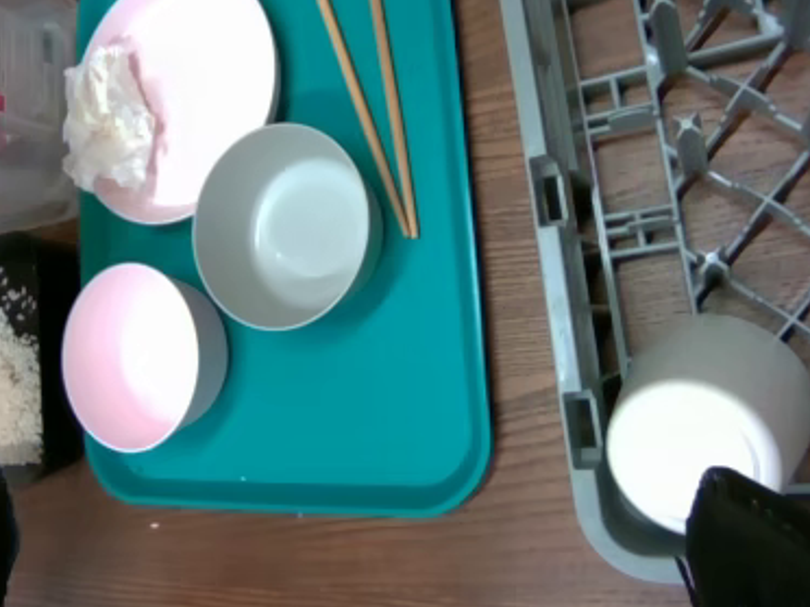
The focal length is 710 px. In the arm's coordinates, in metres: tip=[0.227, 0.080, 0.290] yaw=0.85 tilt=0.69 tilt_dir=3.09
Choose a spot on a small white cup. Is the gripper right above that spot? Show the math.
Small white cup: at (710, 427)
Where the gripper would land: (584, 380)
Error right in the picture: about 0.044 m
Error up in the picture: about -0.012 m
Picture right, in the arm's axes = (cos(yaw), sin(yaw)) = (cos(0.85), sin(0.85)) = (0.660, 0.751)
Picture up, in the arm's axes = (-sin(yaw), cos(yaw)) = (-0.751, 0.660)
Move = error right * picture right + error up * picture up = 0.044 * (0.660, 0.751) + (-0.012) * (-0.751, 0.660) = (0.038, 0.025) m
New position = tip + move = (0.227, 0.080) + (0.038, 0.025) = (0.265, 0.105) m
Length of the move = sqrt(0.038^2 + 0.025^2) = 0.045 m
Lined up (within 0.02 m)? 0.045 >= 0.02, so no
